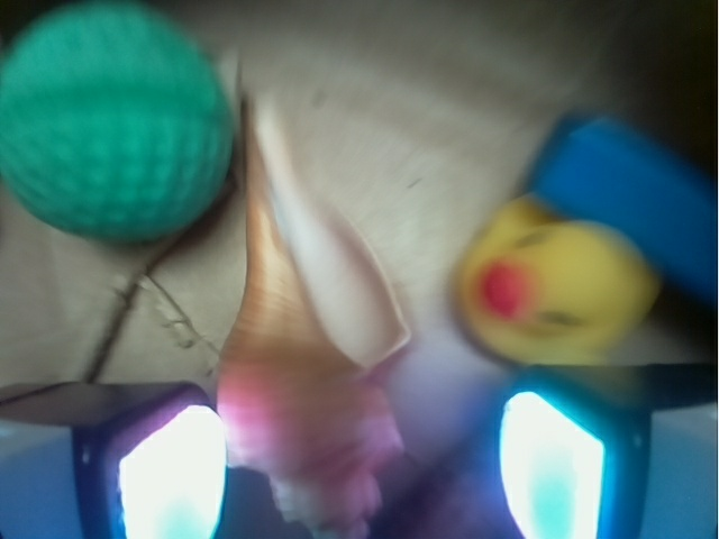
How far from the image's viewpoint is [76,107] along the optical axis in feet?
0.253

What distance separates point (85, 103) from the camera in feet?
0.254

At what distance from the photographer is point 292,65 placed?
115 millimetres

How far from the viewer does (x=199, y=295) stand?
115 millimetres

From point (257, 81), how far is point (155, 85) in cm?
4.0

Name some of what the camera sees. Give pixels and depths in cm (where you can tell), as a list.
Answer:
- green ball (112, 118): 7.9 cm
- yellow duck (556, 282)
- shell (303, 371)

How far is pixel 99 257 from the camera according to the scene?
115mm

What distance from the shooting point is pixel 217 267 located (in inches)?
4.57

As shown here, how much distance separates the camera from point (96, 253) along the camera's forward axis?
11.5 cm

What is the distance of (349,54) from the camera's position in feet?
0.374

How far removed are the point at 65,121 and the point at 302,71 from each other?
0.069 m

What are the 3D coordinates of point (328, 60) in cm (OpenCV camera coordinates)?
(-0.4, -6.8, 11.5)

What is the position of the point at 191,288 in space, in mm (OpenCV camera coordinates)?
(-47, 4, 116)
